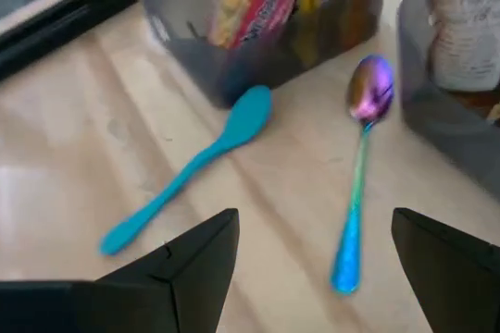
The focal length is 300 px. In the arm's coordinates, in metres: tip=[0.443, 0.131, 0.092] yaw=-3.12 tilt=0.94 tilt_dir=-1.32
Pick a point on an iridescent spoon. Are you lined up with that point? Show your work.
Iridescent spoon: pixel (358, 176)
Spot straight below the gripper: (345, 271)
Error right in the image ≈ 0.015 m
Error up in the image ≈ 0.067 m
Image right, in the arm's axes = (cos(yaw), sin(yaw)) = (cos(-3.12), sin(-3.12)) = (-1.000, -0.022)
Image up, in the arm's axes = (-sin(yaw), cos(yaw)) = (0.022, -1.000)
Move = error right × image right + error up × image up = 0.015 × (-1.000, -0.022) + 0.067 × (0.022, -1.000) = (-0.014, -0.067) m
New position = tip + move = (0.443, 0.131) + (-0.014, -0.067) = (0.429, 0.064) m
Length of the move = √((-0.014)² + (-0.067)²) = 0.068 m
Lined up (within 0.02 m)? 0.068 ≥ 0.02, so no
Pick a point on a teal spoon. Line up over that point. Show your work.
Teal spoon: pixel (187, 171)
Spot straight below the gripper: (345, 271)
Error right in the image ≈ -0.120 m
Error up in the image ≈ 0.085 m
Image right, in the arm's axes = (cos(yaw), sin(yaw)) = (cos(-3.12), sin(-3.12)) = (-1.000, -0.022)
Image up, in the arm's axes = (-sin(yaw), cos(yaw)) = (0.022, -1.000)
Move = error right × image right + error up × image up = -0.120 × (-1.000, -0.022) + 0.085 × (0.022, -1.000) = (0.122, -0.082) m
New position = tip + move = (0.443, 0.131) + (0.122, -0.082) = (0.565, 0.049) m
Length of the move = √(0.122² + (-0.082)²) = 0.147 m
Lined up already (within 0.02 m)? 0.147 ≥ 0.02, so no
